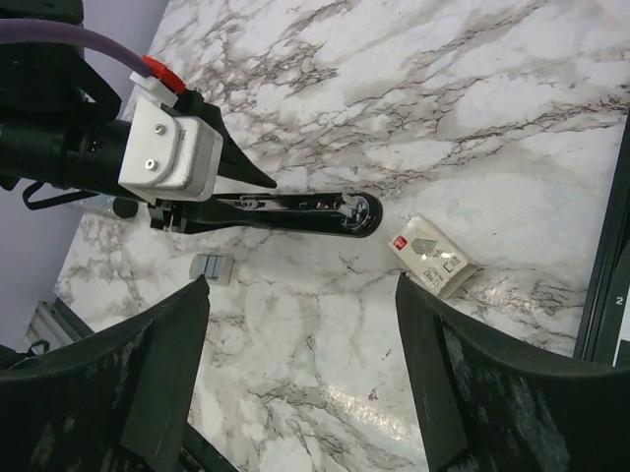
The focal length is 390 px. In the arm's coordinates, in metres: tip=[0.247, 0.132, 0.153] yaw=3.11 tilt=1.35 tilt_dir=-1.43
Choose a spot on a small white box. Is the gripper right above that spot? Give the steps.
Small white box: at (438, 263)
Going straight down, the gripper lands at: (441, 337)
Offset right in the image ≈ 0.012 m
Offset up in the image ≈ 0.044 m
Image right, in the arm's axes = (cos(yaw), sin(yaw)) = (cos(3.11), sin(3.11)) = (-1.000, 0.032)
Image up, in the arm's axes = (-sin(yaw), cos(yaw)) = (-0.032, -1.000)
Move = offset right · image right + offset up · image up = 0.012 · (-1.000, 0.032) + 0.044 · (-0.032, -1.000) = (-0.013, -0.044) m
Target = tip + move = (0.247, 0.132) + (-0.013, -0.044) = (0.234, 0.088) m
Length of the move = √((-0.013)² + (-0.044)²) = 0.046 m
Lined up (within 0.02 m)? 0.046 ≥ 0.02, so no
